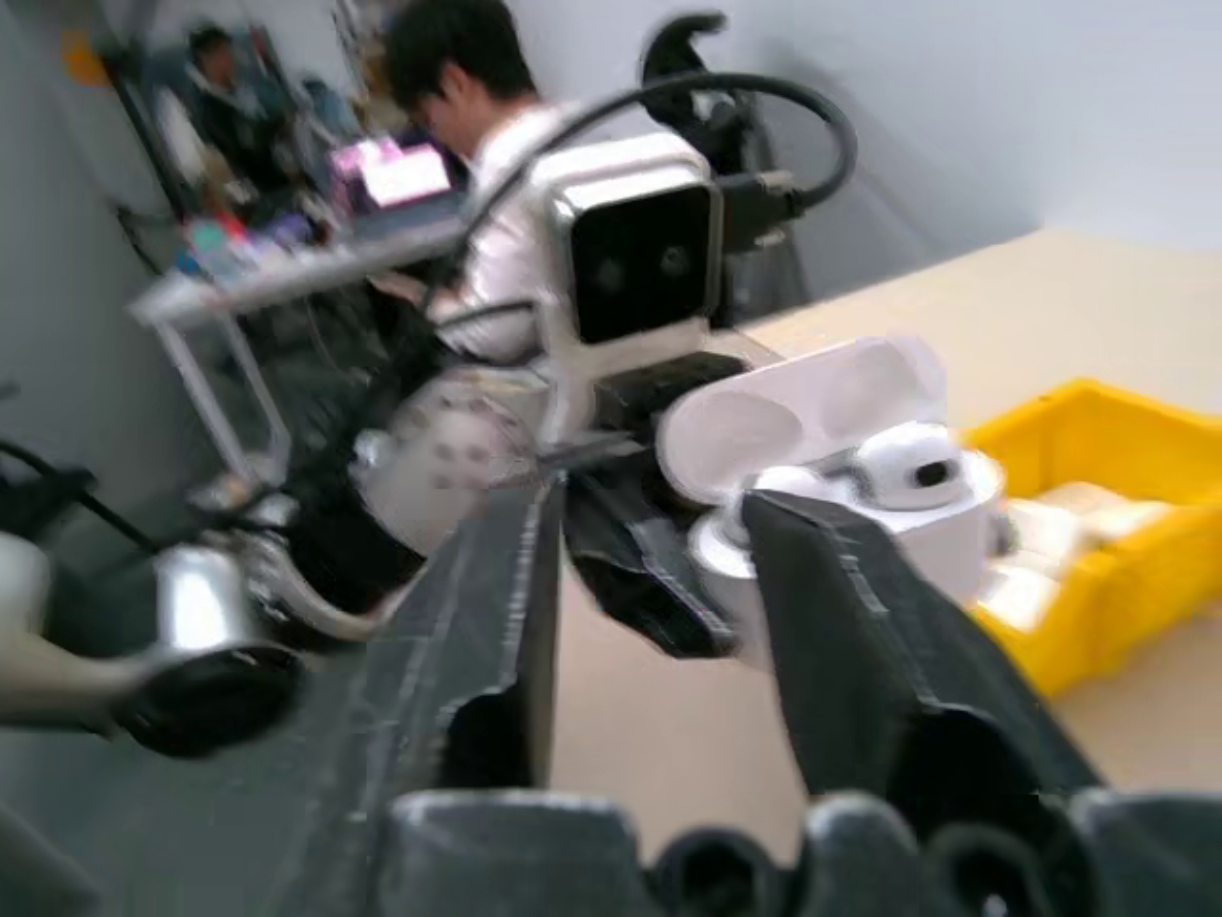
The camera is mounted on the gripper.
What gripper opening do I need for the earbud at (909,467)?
1.9 centimetres
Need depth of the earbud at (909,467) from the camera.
13.1 centimetres
